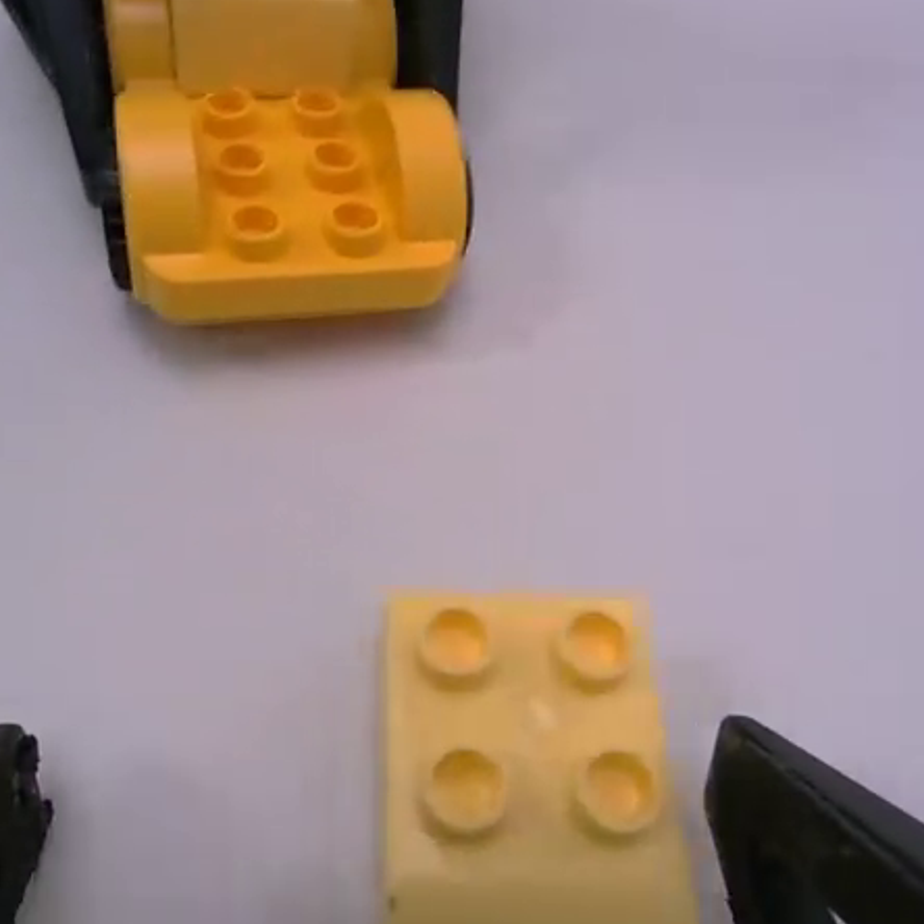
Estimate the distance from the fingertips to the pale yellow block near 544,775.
roughly 19 mm
